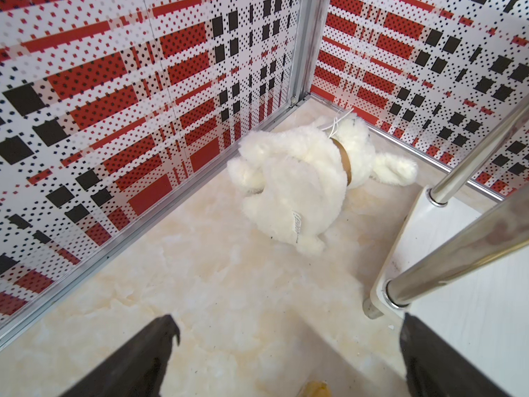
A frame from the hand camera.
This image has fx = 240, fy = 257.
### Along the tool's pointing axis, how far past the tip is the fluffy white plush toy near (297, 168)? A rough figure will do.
19 cm along the approach axis.

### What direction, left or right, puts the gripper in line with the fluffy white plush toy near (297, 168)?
The answer is right.

